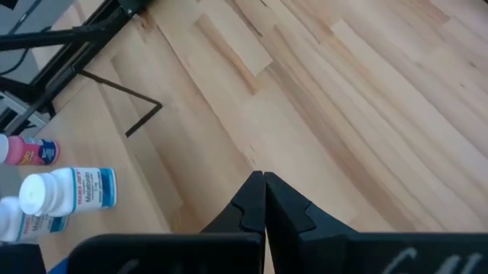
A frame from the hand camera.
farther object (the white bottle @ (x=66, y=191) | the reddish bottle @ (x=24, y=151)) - the reddish bottle
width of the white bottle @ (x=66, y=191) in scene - 4.7 centimeters
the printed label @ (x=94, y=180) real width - 4.8 centimeters
